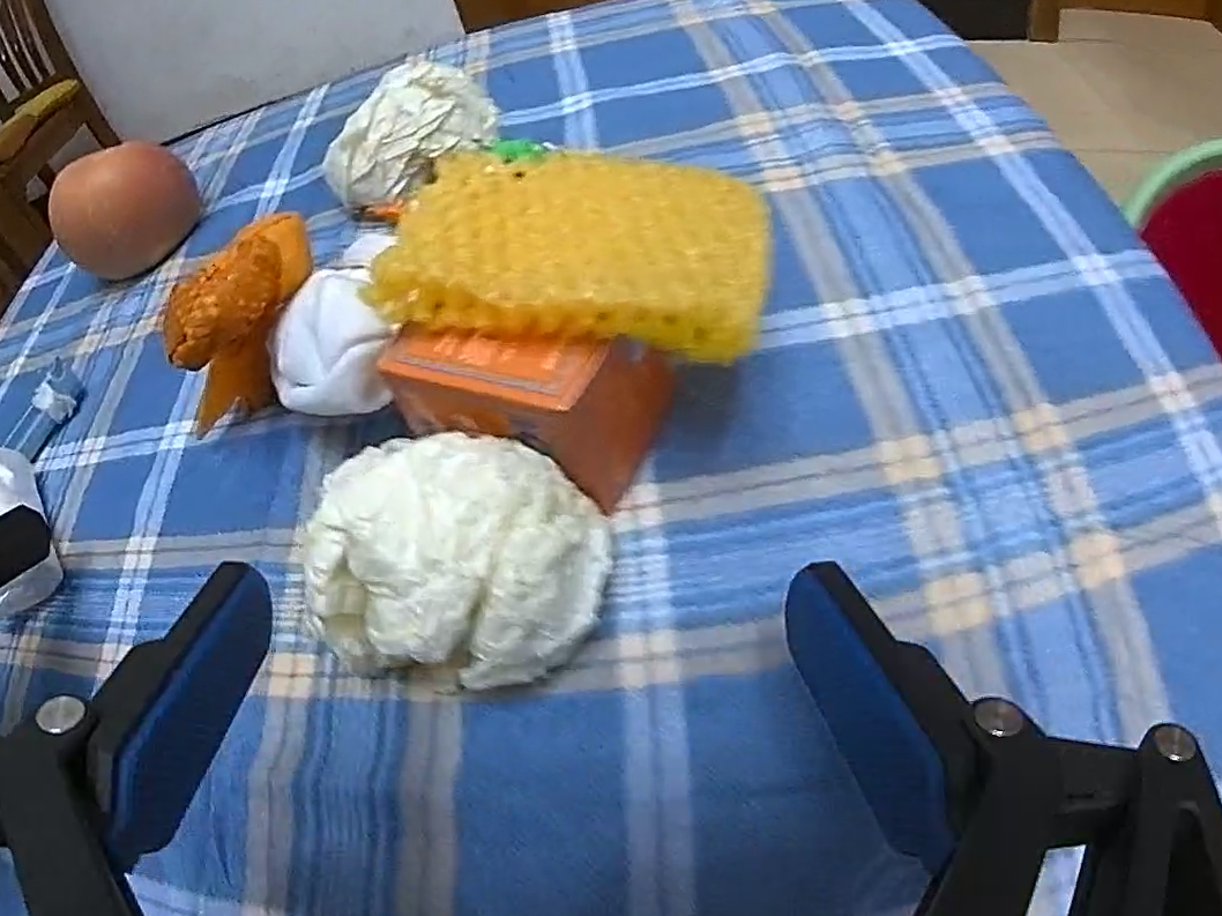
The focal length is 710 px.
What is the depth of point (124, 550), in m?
0.200
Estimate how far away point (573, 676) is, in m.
0.141
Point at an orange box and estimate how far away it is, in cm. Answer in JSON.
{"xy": [539, 389], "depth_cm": 13.6}
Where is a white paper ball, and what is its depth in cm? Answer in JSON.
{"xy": [459, 563], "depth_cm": 12.5}
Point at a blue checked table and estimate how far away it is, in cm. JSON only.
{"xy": [926, 407], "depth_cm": 15.5}
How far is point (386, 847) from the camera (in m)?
0.124
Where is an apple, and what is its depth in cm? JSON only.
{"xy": [124, 210], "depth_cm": 28.5}
